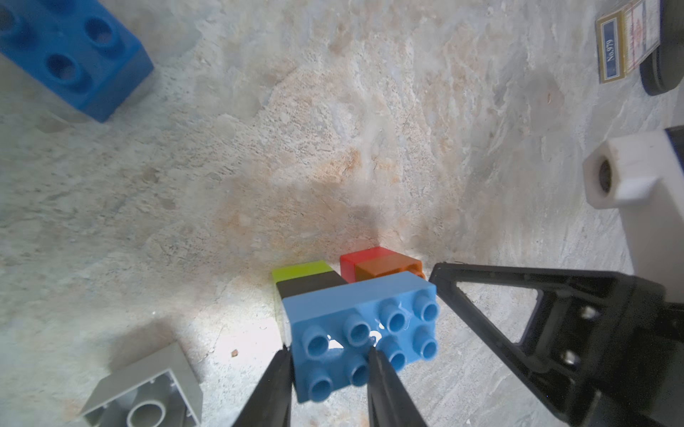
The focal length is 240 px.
Relative to the black-and-lime column at pixel 307,281, the gripper is on the right.
Gripper direction (vertical, image) to get away from the black-and-lime column at pixel 307,281: down.
Shifting the black-and-lime column at pixel 307,281 onto where the light blue brick at pixel 359,303 is means going, along the camera's axes, 2.1 centimetres right, 0.1 centimetres down and 2.7 centimetres back.
